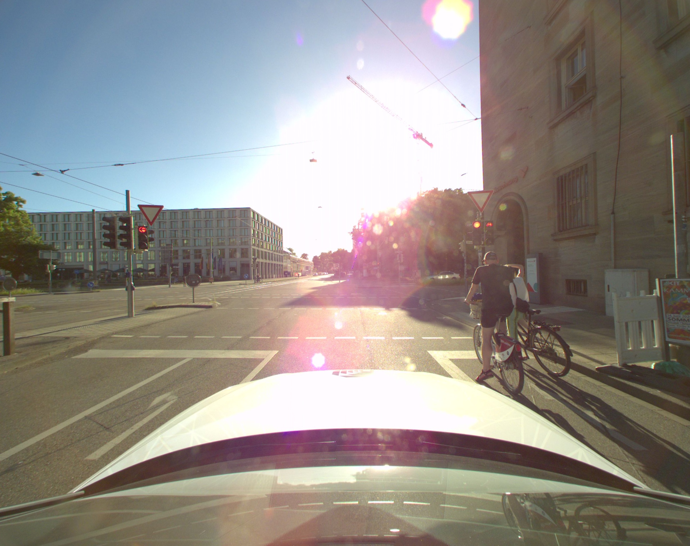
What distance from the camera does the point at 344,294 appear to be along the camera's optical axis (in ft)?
60.8

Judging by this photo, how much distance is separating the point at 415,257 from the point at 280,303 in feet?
121

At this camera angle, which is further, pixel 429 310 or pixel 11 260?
pixel 11 260

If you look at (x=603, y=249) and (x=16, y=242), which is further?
(x=16, y=242)

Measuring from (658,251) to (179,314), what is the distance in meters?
14.4

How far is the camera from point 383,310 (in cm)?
1086

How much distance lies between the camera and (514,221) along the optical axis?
1369cm

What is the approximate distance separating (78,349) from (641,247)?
43.7 ft

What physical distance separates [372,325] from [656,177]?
7957 millimetres

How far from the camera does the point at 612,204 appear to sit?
7.31m

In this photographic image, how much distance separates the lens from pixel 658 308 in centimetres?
367

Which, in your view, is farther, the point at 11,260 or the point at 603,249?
the point at 11,260

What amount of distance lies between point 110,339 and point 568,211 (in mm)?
13996

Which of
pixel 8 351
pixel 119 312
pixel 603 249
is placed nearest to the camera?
pixel 8 351

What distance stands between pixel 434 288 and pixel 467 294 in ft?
61.7

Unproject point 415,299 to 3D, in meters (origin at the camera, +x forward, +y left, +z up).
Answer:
(14.85, -3.77, -1.58)

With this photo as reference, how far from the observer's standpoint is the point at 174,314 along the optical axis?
973 cm

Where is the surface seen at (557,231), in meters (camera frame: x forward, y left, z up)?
(9.34, -7.49, 1.44)

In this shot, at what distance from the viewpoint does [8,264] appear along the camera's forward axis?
36534 millimetres

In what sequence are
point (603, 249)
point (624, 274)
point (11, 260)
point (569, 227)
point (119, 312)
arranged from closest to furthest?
1. point (624, 274)
2. point (603, 249)
3. point (569, 227)
4. point (119, 312)
5. point (11, 260)

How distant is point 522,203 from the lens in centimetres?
1114

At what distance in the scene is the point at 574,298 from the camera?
343 inches

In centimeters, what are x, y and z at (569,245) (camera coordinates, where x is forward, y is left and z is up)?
(886, -754, 86)
